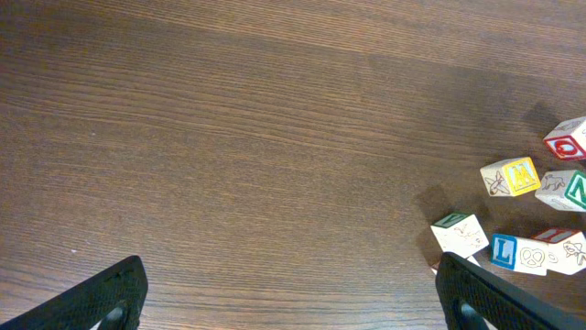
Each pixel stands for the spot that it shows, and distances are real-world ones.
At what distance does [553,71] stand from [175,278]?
0.446 metres

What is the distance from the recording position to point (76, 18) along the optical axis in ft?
0.956

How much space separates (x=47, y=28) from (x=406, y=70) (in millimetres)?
361

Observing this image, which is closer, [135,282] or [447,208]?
[135,282]

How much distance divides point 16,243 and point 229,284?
19.5 centimetres

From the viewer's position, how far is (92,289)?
0.070 metres

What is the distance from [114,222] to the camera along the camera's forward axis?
0.901ft

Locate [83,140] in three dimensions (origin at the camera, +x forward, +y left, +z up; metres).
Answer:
(0.280, 0.201, 0.024)

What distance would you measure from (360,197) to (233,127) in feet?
0.466

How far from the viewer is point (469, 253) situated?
264mm

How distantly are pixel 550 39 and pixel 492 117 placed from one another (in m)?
0.116

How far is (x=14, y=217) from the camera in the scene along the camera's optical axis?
0.269m

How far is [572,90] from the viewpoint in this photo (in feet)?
1.049

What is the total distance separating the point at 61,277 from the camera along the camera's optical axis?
10.49 inches

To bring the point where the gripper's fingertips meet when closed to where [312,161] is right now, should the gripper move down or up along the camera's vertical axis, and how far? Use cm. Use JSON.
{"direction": "up", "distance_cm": 3.8}

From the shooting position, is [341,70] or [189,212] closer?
[189,212]

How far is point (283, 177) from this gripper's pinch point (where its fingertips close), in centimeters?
19.6

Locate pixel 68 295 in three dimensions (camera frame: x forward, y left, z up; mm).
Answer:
(67, 51, -29)

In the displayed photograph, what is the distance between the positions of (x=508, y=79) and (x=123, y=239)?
16.66 inches

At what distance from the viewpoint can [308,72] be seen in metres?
0.302

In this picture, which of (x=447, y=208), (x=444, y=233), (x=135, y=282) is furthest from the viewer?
(x=447, y=208)

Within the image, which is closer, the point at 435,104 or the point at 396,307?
the point at 396,307

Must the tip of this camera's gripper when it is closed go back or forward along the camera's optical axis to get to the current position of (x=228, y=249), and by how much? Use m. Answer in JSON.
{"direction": "forward", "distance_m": 0.184}

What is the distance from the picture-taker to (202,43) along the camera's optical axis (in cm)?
29.8

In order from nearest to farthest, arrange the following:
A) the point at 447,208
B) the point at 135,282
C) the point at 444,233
the point at 135,282, the point at 444,233, the point at 447,208

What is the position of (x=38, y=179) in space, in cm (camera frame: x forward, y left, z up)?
(27.4, 23.8, -1.2)

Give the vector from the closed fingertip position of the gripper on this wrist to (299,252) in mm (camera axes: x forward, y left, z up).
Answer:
(188, -6, -49)
